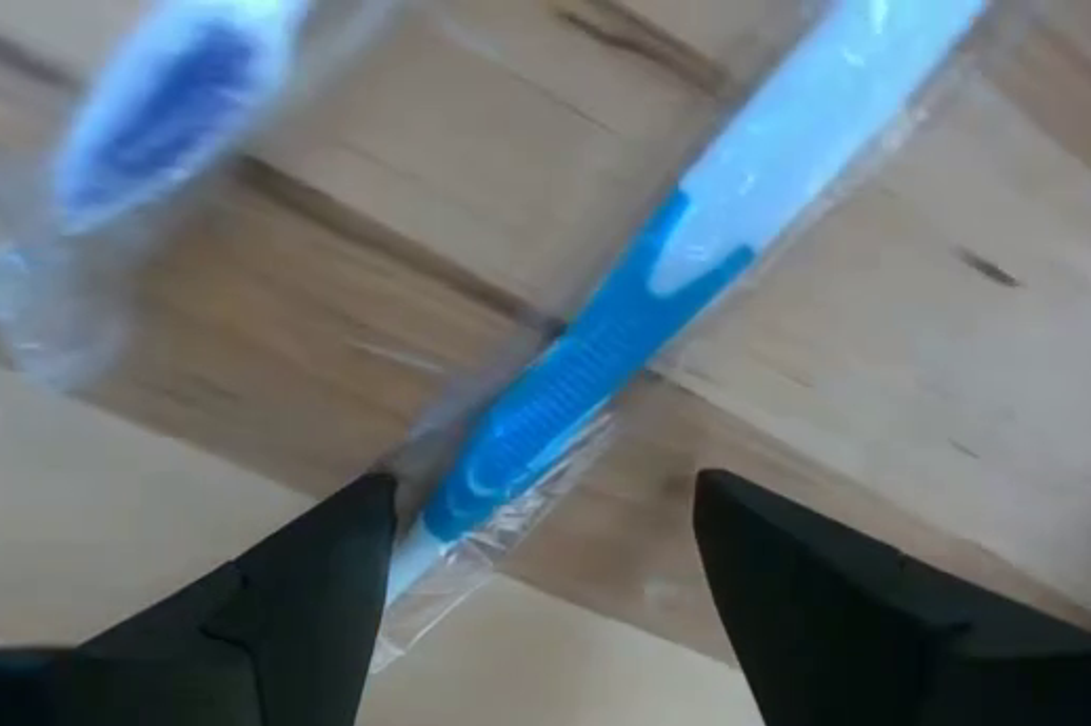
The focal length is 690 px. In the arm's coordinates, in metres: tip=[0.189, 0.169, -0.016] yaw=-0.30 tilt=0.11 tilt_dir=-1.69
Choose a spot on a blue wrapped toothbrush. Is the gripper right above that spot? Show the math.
Blue wrapped toothbrush: pixel (592, 360)
Spot straight below the gripper: (558, 494)
Error right in the image ~ 0.002 m
Error up in the image ~ 0.026 m
Image right, in the arm's axes = (cos(yaw), sin(yaw)) = (cos(-0.30), sin(-0.30)) = (0.955, -0.296)
Image up, in the arm's axes = (-sin(yaw), cos(yaw)) = (0.296, 0.955)
Move = error right * image right + error up * image up = 0.002 * (0.955, -0.296) + 0.026 * (0.296, 0.955) = (0.010, 0.024) m
New position = tip + move = (0.189, 0.169) + (0.010, 0.024) = (0.199, 0.193) m
Distance to move = sqrt(0.010**2 + 0.024**2) = 0.026 m
Lined up (within 0.02 m)? 0.026 >= 0.02, so no
